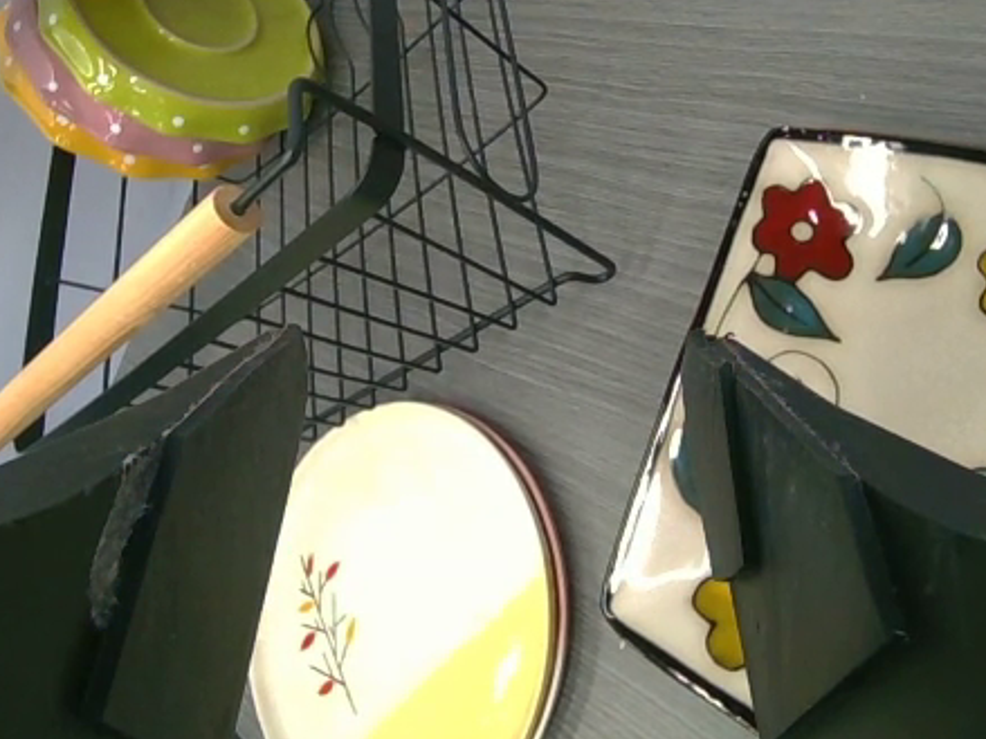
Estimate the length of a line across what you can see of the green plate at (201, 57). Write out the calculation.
True size ≈ 16.7 cm
Edges: (79, 79), (314, 28)
Size in the image = √((314 − 79)² + (79 − 28)²) = 240 px
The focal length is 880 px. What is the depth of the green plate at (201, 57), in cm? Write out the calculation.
Depth = focal length × true size / size in the image = 880 × 16.7 / 240 = 61.2 cm
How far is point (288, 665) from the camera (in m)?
0.474
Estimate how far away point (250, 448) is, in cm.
12.0
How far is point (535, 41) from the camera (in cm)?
52.2
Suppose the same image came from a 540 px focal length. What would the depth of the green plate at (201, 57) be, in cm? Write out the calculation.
Depth = focal length × true size / size in the image = 540 × 16.7 / 240 = 37.6 cm
